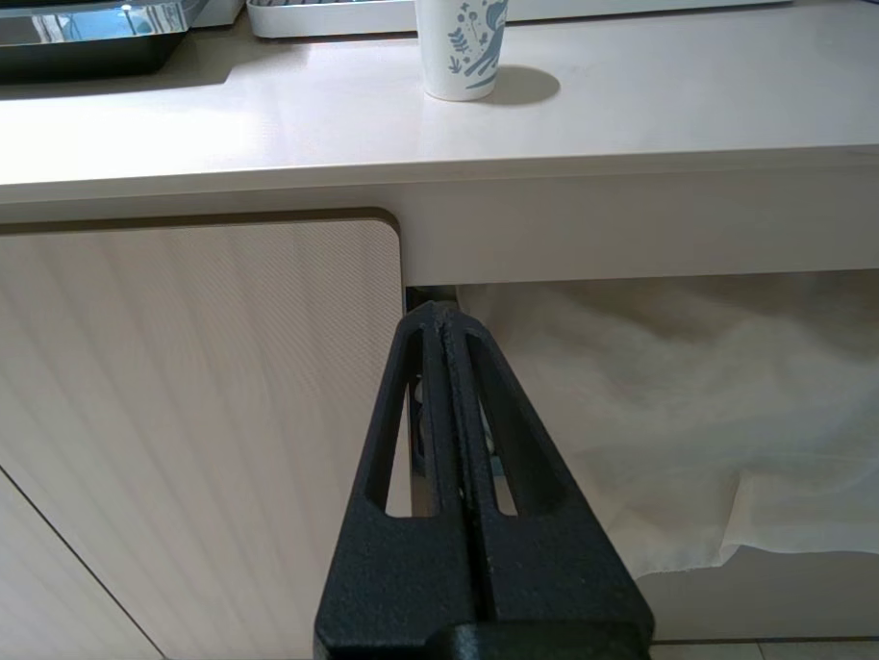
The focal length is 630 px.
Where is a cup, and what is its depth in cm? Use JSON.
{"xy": [451, 80], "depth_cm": 43.9}
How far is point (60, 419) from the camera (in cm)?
56.2
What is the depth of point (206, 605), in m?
0.848
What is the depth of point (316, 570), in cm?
76.4
